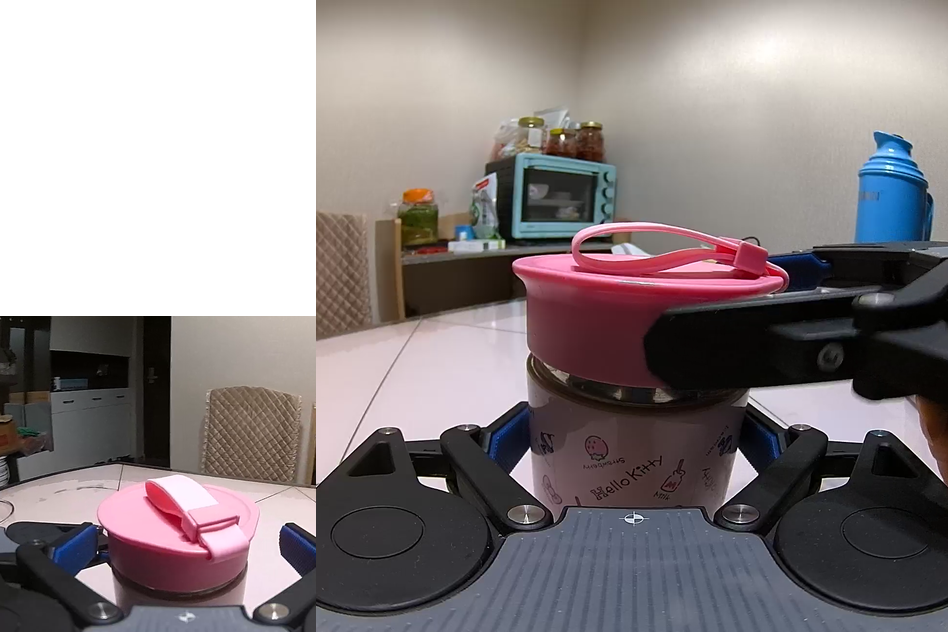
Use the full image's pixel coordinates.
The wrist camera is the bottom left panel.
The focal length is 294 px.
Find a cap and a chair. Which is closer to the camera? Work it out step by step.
Cap: pixel (171, 546), depth ≈ 11.6 cm
Chair: pixel (252, 436), depth ≈ 122.4 cm
Comparison: 11.6 < 122.4
Answer: cap
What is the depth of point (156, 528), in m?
0.128
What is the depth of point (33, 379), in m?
2.184
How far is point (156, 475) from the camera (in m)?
0.670
